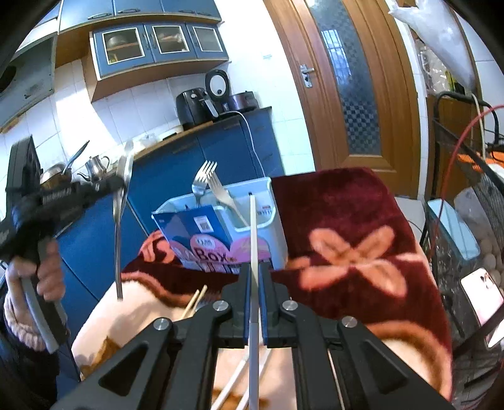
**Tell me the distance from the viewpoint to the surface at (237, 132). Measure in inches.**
About 45.0 inches from the camera.

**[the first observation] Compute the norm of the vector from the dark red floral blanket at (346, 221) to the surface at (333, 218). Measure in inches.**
My estimate is 1.0 inches.

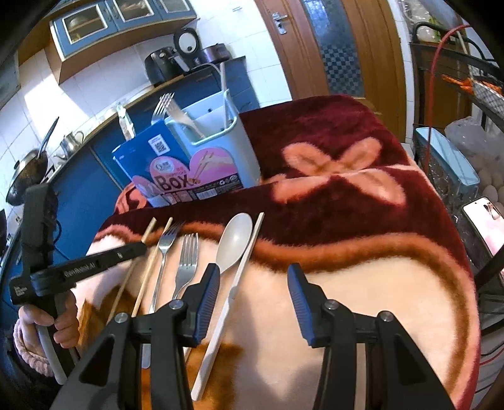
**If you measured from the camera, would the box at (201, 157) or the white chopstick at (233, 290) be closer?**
Should be the white chopstick.

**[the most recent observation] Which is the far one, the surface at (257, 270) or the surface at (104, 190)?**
I'd go with the surface at (104, 190).

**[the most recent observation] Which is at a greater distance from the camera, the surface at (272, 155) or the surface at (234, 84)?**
The more distant is the surface at (234, 84).

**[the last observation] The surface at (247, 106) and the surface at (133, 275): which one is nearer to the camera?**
That would be the surface at (133, 275).

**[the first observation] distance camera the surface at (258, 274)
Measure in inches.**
4.7 inches.

